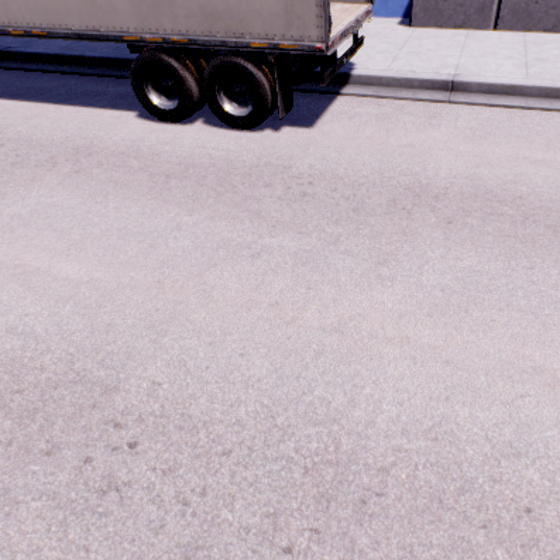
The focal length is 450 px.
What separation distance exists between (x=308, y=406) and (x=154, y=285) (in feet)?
6.79

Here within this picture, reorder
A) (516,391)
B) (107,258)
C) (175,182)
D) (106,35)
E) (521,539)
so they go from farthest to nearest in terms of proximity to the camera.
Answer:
(106,35), (175,182), (107,258), (516,391), (521,539)

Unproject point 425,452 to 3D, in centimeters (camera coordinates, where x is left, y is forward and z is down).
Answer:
(-97, 290, 114)

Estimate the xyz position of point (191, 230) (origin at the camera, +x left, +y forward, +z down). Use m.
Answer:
(0.96, 5.22, -0.55)

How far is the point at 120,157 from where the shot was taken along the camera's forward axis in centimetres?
686

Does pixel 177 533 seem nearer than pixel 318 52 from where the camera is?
Yes

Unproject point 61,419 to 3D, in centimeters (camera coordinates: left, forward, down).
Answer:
(154, 348, 100)

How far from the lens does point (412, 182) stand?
5576mm

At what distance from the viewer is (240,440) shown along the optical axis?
3154 mm

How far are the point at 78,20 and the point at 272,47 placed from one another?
3097mm

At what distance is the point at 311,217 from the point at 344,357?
6.85 ft

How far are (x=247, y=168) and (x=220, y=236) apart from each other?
1.59m

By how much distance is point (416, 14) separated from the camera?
10457 millimetres

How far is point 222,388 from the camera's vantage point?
3508 millimetres

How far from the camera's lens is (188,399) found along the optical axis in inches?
137

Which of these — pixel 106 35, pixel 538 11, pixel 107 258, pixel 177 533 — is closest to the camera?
pixel 177 533

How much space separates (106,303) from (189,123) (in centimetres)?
430

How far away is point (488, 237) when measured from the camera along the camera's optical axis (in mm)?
4562

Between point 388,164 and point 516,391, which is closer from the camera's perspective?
point 516,391

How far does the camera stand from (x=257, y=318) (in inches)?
159

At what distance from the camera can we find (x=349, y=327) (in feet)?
12.5

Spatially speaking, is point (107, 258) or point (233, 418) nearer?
point (233, 418)

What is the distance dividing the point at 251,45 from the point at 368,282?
4.00m
